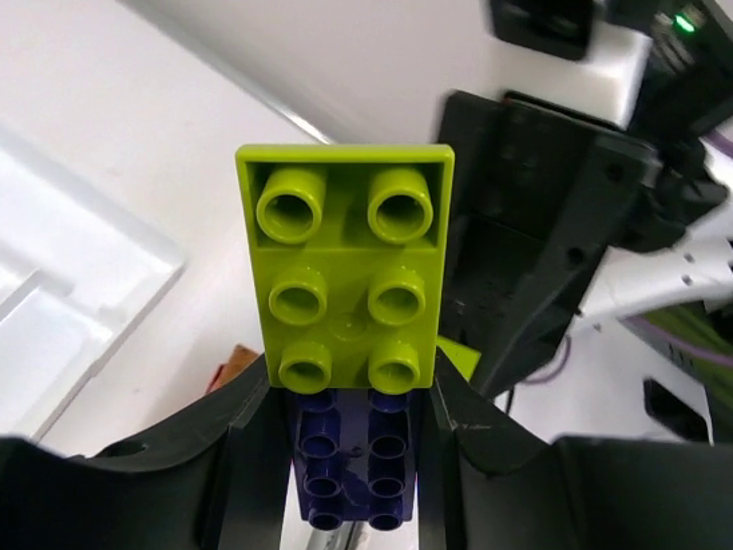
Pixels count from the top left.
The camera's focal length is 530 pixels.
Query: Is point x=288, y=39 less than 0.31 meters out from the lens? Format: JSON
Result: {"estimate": false}
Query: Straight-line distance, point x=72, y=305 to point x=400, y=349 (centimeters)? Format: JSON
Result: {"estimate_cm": 43.7}
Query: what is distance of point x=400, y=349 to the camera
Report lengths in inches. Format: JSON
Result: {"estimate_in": 3.9}
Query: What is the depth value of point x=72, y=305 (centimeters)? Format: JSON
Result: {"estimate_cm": 45.0}
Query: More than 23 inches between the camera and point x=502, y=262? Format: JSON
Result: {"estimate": false}
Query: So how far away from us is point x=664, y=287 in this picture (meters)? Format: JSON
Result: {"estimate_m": 0.489}
